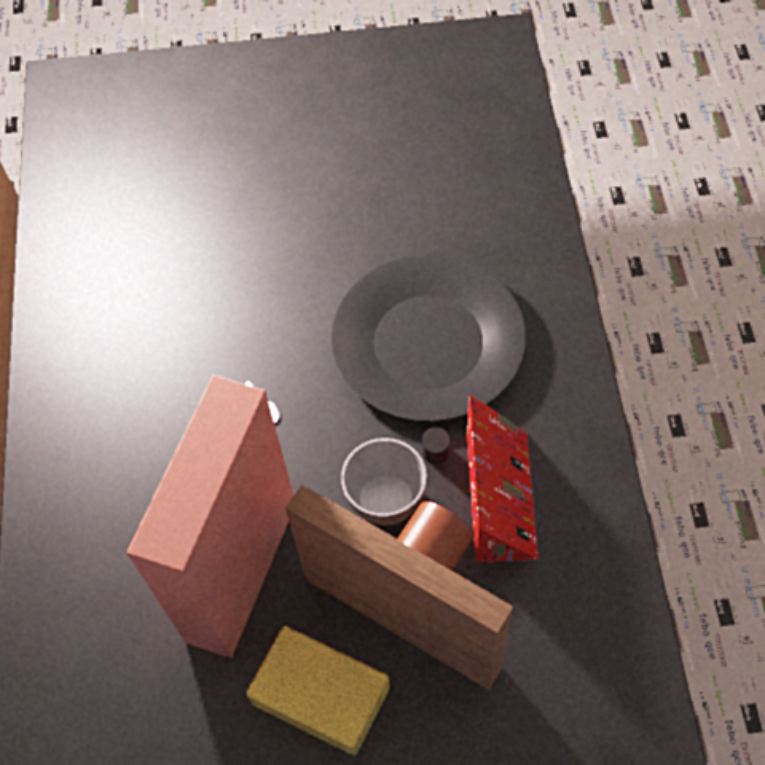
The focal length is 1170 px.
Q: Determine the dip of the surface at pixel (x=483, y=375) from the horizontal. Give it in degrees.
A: 21 deg.
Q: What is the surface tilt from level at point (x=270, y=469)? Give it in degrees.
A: 90 deg.
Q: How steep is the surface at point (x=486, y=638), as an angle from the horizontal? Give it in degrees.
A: 90 deg.
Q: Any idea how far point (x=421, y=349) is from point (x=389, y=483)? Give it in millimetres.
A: 153 mm.
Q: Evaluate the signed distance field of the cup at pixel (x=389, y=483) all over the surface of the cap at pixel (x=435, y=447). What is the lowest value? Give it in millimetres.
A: 21 mm.
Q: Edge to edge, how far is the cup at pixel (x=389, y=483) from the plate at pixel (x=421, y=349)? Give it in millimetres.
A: 47 mm.
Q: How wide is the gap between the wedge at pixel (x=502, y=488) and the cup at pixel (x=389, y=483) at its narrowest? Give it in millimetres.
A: 43 mm.
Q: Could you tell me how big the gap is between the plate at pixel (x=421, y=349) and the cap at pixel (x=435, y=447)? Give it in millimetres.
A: 13 mm.
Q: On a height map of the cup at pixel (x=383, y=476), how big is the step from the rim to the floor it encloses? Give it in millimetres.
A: 52 mm.
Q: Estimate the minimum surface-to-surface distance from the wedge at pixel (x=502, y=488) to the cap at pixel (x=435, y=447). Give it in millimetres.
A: 19 mm.
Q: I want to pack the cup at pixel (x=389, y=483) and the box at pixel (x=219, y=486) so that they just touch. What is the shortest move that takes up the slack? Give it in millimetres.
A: 47 mm.
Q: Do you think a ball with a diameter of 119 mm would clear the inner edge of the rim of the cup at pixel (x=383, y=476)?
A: No.
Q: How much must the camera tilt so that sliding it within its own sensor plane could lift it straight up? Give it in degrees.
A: 61 deg.
